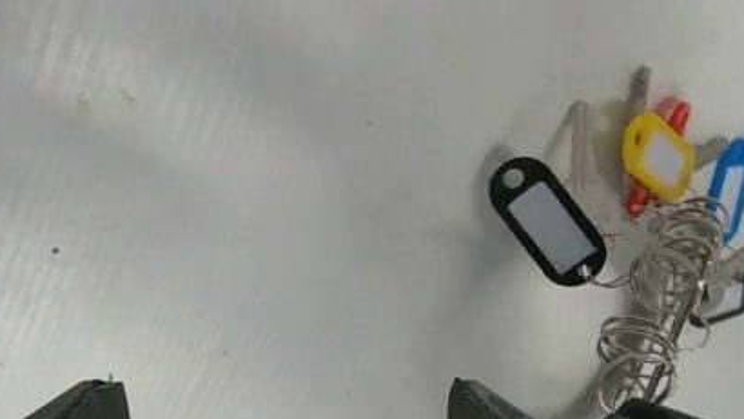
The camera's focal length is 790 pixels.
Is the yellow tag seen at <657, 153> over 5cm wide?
No.
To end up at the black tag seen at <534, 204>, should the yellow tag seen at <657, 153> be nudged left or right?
Left.
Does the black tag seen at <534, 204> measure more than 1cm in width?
Yes.
